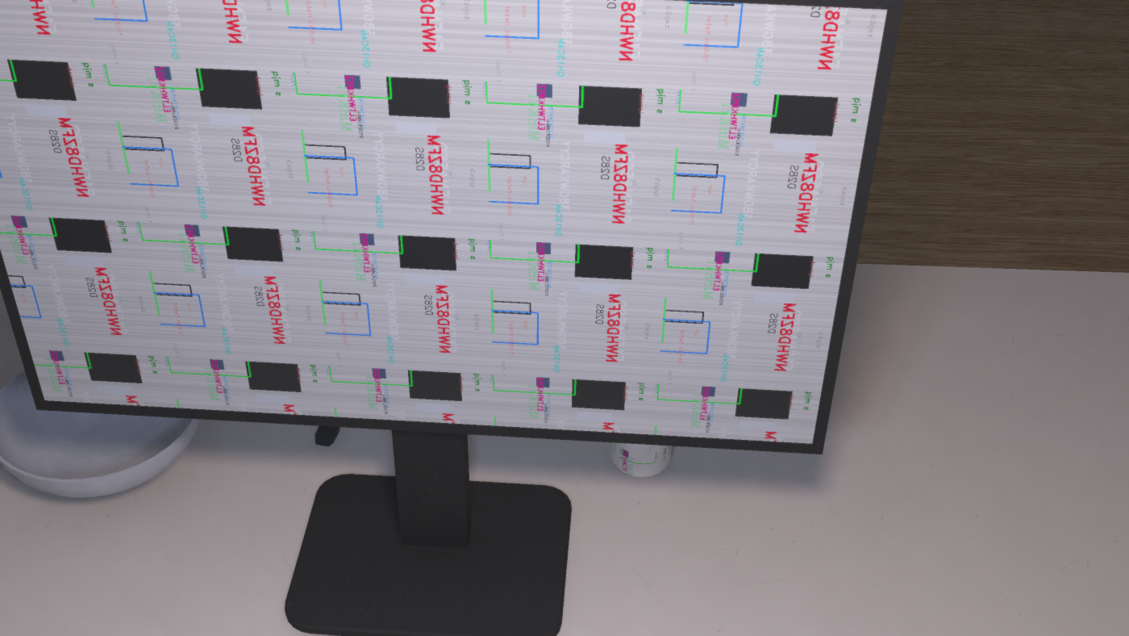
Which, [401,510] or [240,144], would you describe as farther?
[401,510]

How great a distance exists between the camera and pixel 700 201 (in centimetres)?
90.9

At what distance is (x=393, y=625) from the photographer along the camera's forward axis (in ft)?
3.557

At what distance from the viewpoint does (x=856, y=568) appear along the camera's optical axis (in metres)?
1.150

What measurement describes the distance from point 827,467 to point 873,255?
1650 millimetres

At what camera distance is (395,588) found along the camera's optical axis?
1113 millimetres

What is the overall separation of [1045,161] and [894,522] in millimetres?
2145

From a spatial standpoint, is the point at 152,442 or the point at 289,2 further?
the point at 152,442

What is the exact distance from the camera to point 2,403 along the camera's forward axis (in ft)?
3.999

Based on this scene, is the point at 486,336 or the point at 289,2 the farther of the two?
the point at 486,336

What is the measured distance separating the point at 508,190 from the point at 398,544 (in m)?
0.373

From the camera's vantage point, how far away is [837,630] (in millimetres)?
1099

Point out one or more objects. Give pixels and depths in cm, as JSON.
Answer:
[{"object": "monitor", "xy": [441, 248], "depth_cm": 94.6}]

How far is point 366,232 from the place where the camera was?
94.2 centimetres

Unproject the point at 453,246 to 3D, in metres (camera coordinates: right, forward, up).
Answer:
(-0.075, 0.945, 0.048)

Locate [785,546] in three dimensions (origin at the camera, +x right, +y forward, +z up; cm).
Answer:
(18.5, 116.8, -19.1)

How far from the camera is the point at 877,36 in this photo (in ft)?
2.715

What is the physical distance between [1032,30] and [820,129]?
9.851ft
